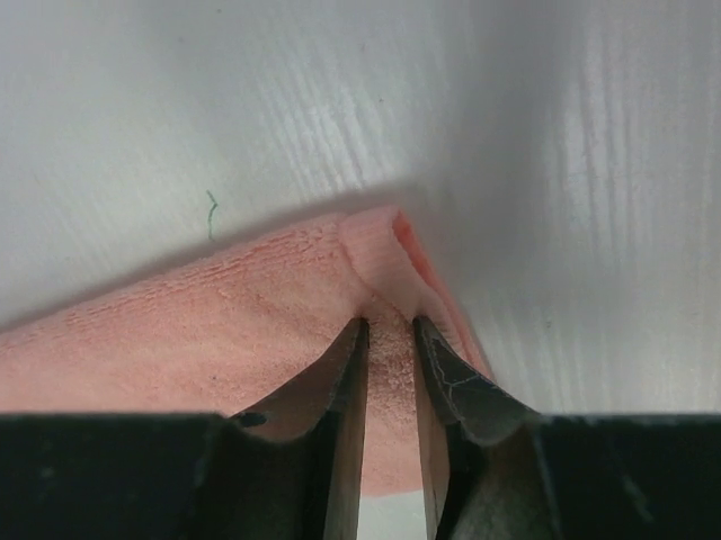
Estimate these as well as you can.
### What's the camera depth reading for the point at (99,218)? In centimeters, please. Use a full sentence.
The distance between the lens and the point at (99,218) is 16.1 centimeters.

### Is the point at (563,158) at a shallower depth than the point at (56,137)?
Yes.

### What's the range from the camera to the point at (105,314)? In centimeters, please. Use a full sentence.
The depth of the point at (105,314) is 17.8 centimeters.

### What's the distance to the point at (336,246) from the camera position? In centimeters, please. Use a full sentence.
The point at (336,246) sits 13.9 centimeters from the camera.

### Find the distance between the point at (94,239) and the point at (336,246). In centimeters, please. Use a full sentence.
From the point at (94,239) to the point at (336,246) it is 8.6 centimeters.

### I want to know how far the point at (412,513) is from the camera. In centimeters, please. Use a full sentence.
Along the camera's viewing axis, the point at (412,513) is 20.9 centimeters out.

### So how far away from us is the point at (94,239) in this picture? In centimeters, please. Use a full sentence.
The z-distance from the camera to the point at (94,239) is 16.7 centimeters.

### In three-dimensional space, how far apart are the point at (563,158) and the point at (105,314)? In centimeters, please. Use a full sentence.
The point at (105,314) lies at a distance from the point at (563,158) of about 15.9 centimeters.

